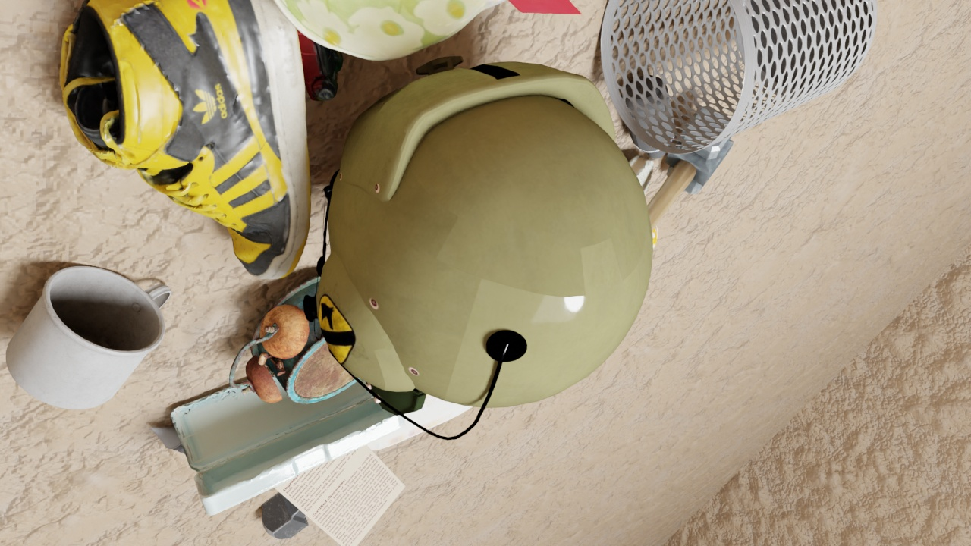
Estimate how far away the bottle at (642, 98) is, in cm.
71.5
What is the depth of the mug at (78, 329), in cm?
51.9
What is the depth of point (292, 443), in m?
0.64
